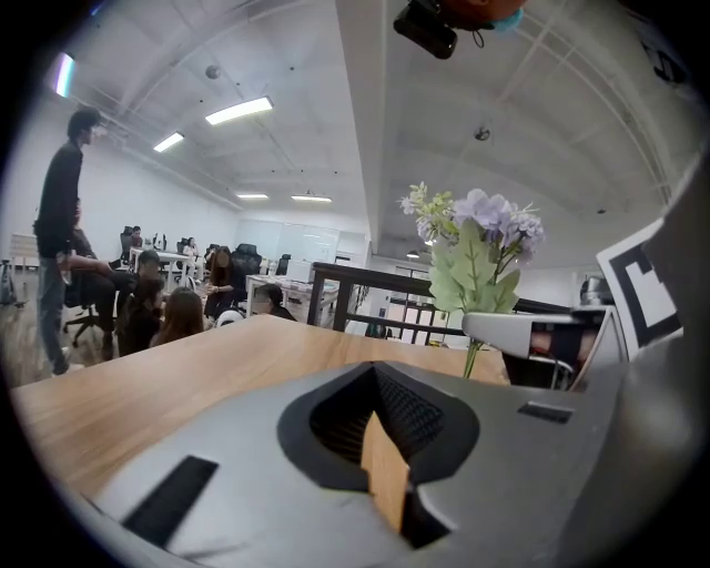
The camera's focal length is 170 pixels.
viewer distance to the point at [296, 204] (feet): 16
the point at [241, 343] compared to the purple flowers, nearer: purple flowers
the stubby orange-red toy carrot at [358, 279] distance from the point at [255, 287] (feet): no stubby orange-red toy carrot in view
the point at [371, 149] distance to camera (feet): 4
